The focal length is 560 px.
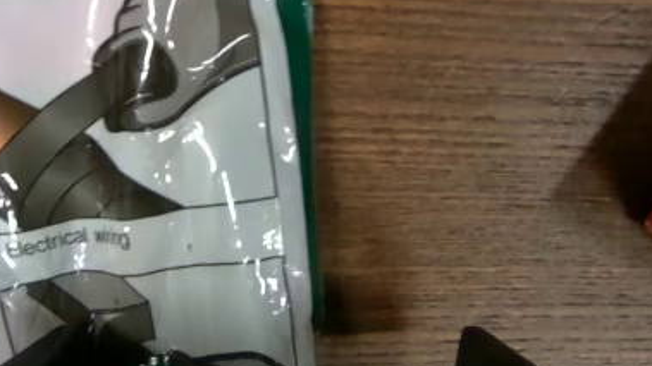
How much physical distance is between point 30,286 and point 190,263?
2.7cm

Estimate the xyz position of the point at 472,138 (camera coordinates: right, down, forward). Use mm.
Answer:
(27, -8, 106)

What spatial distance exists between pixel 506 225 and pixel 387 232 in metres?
0.023

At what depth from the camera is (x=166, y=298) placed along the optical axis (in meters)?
0.093

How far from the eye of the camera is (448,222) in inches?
4.26

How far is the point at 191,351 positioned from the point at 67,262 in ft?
0.085

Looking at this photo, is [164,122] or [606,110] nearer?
[164,122]

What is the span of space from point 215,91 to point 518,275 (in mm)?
68

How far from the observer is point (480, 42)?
0.338 ft

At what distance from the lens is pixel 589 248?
0.115 m

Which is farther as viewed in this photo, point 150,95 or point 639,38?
point 639,38

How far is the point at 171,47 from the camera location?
0.288 feet

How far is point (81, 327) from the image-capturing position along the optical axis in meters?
0.092

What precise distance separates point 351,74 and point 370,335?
0.163ft

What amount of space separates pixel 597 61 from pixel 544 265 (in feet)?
0.132

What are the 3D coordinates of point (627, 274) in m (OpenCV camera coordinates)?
(0.059, 0.018, 0.118)

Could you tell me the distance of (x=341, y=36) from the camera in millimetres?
98

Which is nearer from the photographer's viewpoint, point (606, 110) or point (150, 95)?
point (150, 95)

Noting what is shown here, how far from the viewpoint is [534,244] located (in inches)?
4.43

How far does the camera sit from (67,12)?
0.085 metres

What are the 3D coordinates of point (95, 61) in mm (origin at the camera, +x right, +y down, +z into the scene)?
(-38, -20, 87)
